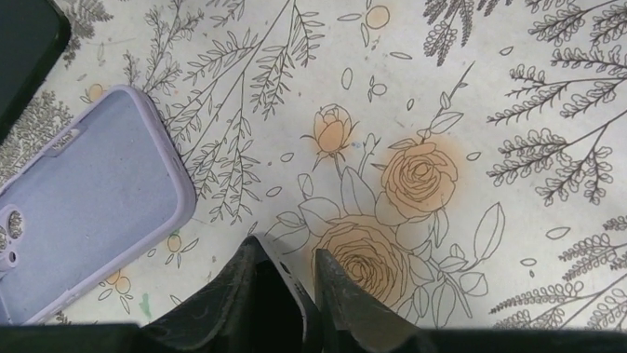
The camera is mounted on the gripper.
**From the viewpoint of someone looking back toward the camera, is the phone located at (10, 40) on their left or right?**
Right

**Would the phone located at (10, 40) survive a crop that discards everything to the left of the gripper?**
No

